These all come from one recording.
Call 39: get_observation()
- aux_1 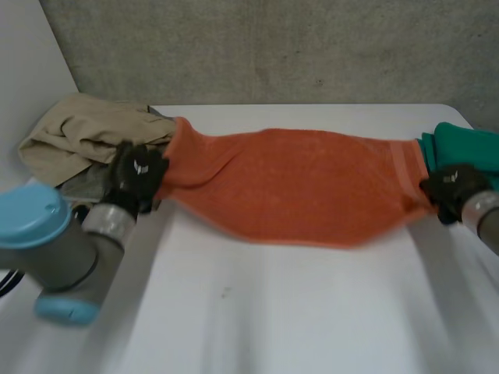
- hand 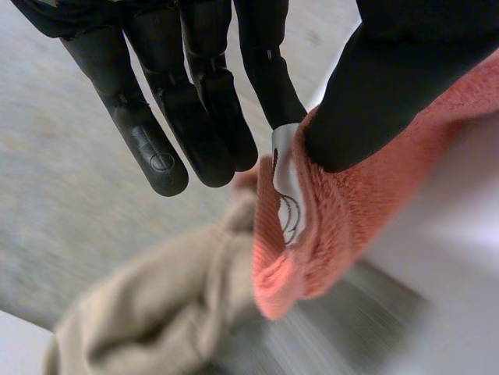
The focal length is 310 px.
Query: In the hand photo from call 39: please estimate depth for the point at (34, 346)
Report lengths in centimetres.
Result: Depth: 51.8 cm.
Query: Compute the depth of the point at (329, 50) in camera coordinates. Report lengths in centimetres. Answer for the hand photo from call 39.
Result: Estimated at 68.7 cm.
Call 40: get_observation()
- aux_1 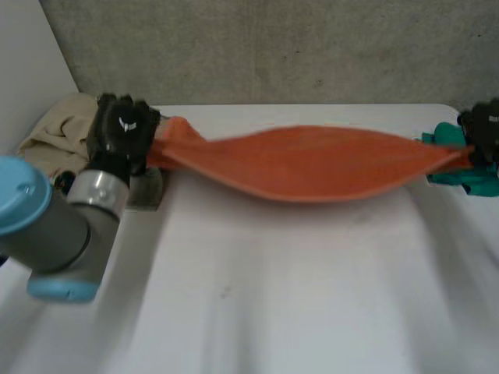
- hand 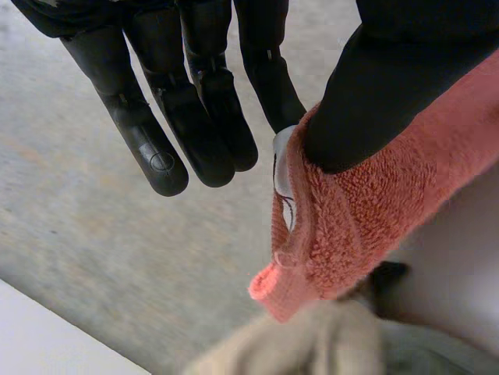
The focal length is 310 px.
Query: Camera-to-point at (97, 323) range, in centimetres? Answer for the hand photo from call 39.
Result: 20.5 cm.
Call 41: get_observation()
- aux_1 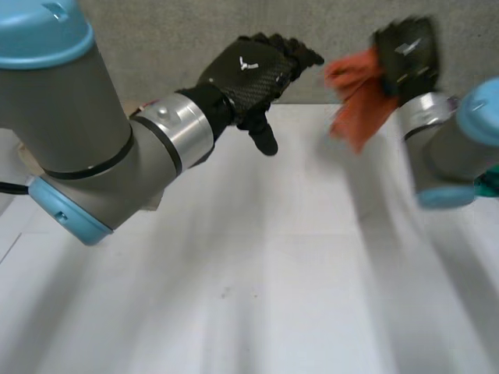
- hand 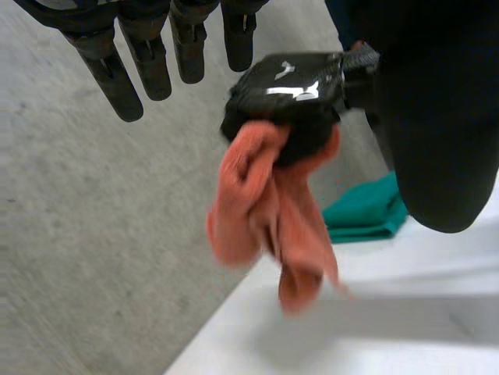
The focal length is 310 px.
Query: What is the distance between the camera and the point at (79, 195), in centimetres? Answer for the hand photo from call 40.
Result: Maybe 59.6 cm.
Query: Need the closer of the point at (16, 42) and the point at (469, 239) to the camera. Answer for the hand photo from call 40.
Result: It looks like the point at (469, 239) is nearer.
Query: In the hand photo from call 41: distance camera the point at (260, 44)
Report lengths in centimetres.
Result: I'd estimate 113.7 cm.
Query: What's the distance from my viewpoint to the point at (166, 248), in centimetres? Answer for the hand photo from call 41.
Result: I'd say 67.7 cm.
